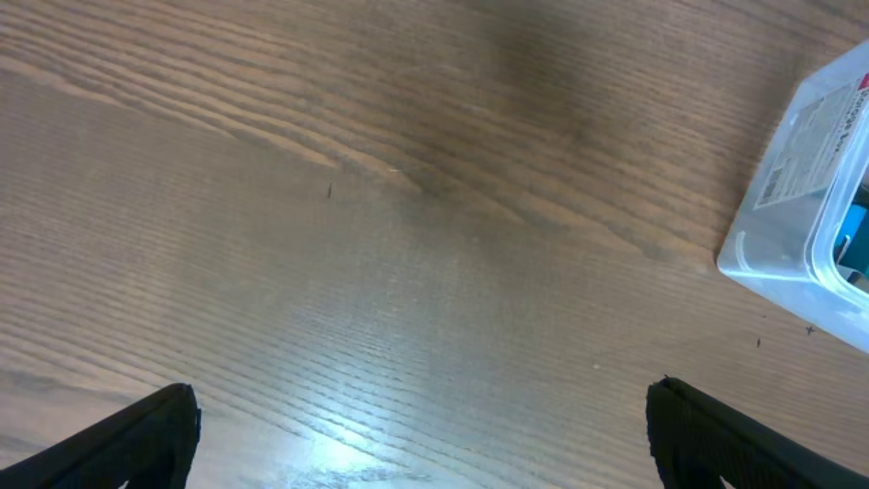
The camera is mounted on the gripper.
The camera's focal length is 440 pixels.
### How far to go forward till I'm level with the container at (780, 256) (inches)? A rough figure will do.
6 in

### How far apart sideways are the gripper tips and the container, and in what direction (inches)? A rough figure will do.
right by 8 in

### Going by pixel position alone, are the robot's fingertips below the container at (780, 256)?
yes

